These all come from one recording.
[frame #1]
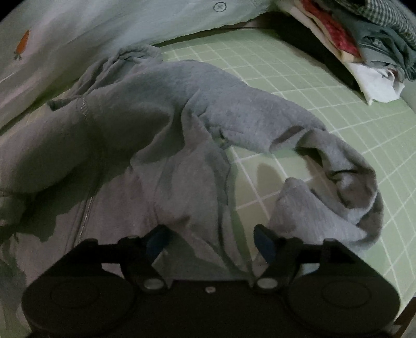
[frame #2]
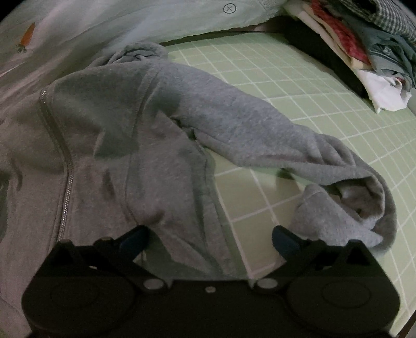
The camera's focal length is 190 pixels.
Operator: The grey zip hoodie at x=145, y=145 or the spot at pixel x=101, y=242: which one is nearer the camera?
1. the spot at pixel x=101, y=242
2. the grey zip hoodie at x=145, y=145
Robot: 1.
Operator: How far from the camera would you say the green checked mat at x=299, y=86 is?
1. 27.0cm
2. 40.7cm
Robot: 1.
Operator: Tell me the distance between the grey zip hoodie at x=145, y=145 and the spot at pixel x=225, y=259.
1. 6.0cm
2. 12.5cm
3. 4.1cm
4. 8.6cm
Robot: 2.
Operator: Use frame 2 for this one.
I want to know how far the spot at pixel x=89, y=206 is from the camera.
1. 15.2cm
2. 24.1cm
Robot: 1.
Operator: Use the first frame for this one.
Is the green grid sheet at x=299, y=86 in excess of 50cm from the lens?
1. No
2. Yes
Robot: 1.
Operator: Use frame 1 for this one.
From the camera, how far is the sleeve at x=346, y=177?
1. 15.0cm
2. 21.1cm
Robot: 1.
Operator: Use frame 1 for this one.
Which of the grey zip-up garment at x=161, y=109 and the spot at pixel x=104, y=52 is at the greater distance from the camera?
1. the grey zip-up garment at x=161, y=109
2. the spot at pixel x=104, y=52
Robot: 2.
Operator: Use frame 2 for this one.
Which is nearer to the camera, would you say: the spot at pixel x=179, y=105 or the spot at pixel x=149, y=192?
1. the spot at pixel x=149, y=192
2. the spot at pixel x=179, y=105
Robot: 1.
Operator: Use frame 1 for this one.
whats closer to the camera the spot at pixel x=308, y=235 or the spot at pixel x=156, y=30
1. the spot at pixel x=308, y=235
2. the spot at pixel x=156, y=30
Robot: 1.
